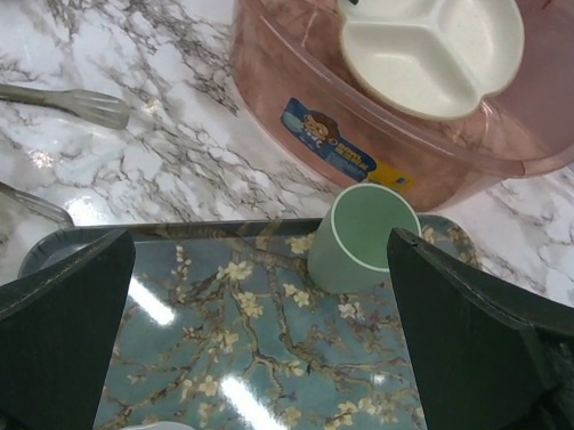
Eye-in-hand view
| the blue sticker distance (gripper tips) (m) | 0.288 |
| the floral tray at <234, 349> L-R distance from jaws (m; count right as positive) | -0.030 |
| the cream divided dish at <431, 37> left-right relation to gripper | right |
